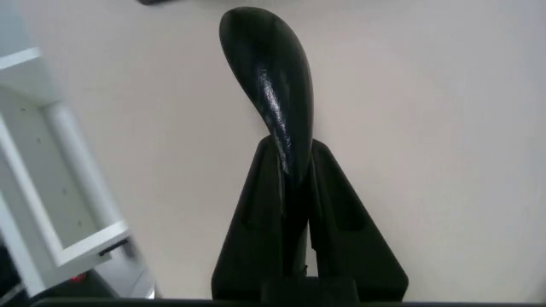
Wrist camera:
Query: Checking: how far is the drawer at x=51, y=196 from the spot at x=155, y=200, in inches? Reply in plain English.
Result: Somewhere around 15.3 inches.
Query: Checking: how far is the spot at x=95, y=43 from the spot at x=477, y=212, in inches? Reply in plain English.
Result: Somewhere around 12.9 inches.
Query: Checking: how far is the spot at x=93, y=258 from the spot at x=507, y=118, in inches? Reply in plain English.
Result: Somewhere around 25.2 inches.
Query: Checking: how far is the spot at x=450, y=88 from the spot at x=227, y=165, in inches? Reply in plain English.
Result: Somewhere around 8.9 inches.
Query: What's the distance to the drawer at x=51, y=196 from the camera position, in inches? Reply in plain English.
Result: The depth is 17.5 inches.
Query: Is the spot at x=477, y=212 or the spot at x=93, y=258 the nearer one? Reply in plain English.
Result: Going with the spot at x=477, y=212.
